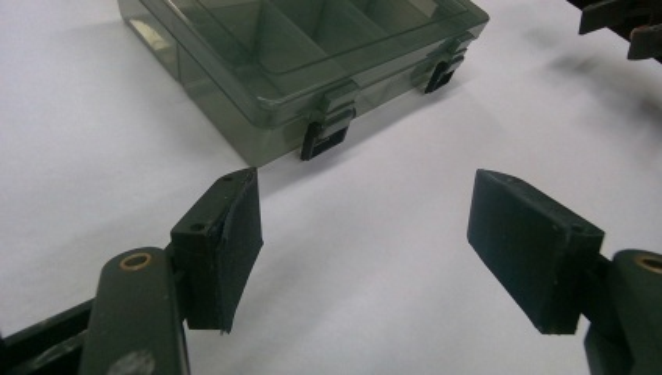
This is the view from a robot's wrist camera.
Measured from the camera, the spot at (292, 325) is 13 centimeters away.
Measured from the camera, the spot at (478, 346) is 15 centimeters away.
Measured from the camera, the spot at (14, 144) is 14 centimeters away.
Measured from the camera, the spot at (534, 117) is 28 centimeters away.
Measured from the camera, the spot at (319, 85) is 14 centimeters away.
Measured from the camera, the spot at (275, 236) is 15 centimeters away.
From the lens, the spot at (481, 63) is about 30 centimeters away.
